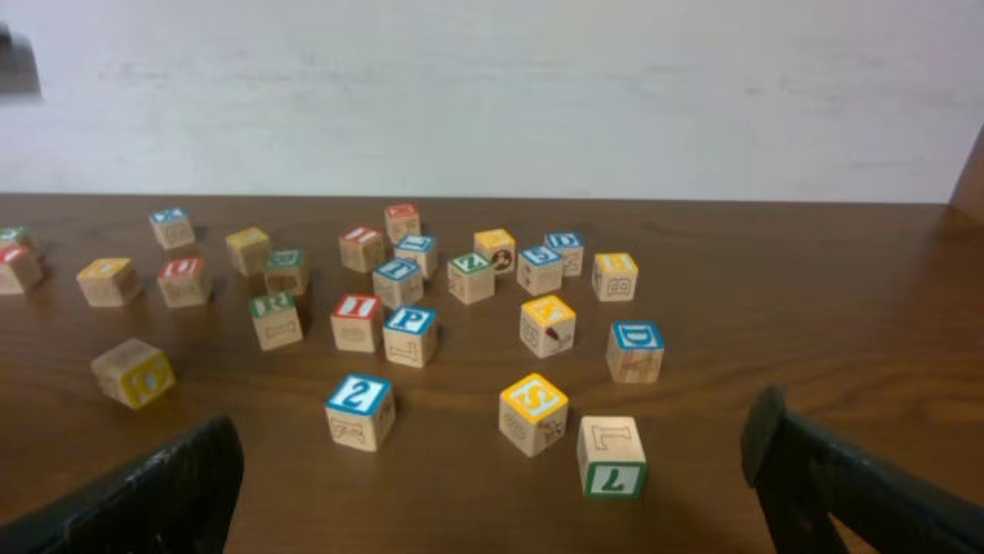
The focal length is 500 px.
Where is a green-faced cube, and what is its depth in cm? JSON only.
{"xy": [609, 445], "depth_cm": 25.9}
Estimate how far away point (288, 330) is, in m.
0.372
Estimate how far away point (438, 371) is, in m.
0.350
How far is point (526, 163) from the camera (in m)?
0.597
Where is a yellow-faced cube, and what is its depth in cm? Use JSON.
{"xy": [131, 370], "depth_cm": 30.9}
